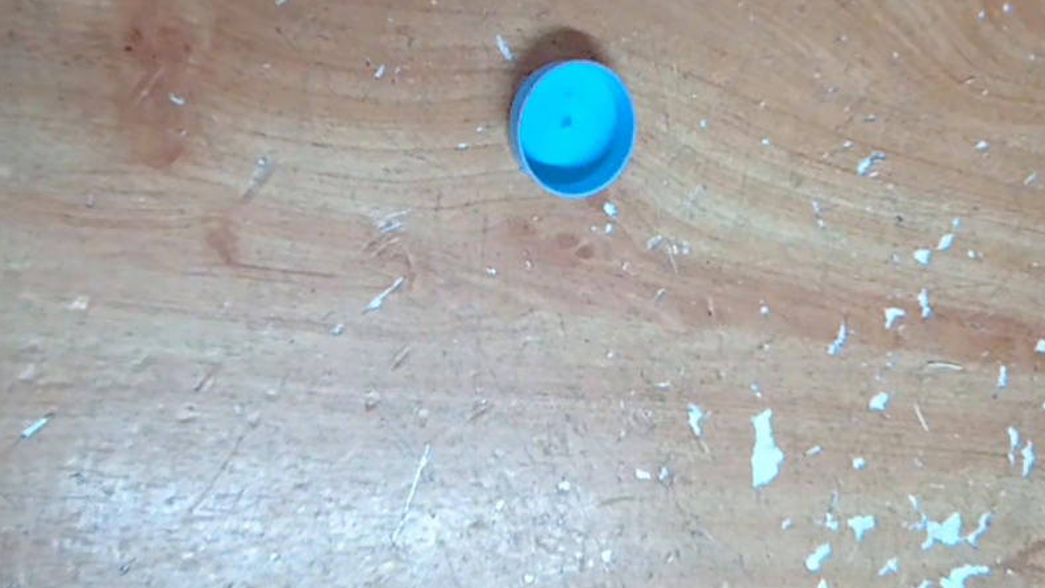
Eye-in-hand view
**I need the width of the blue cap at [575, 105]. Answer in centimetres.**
2.7 centimetres

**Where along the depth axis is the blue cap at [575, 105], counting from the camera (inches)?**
7.3 inches

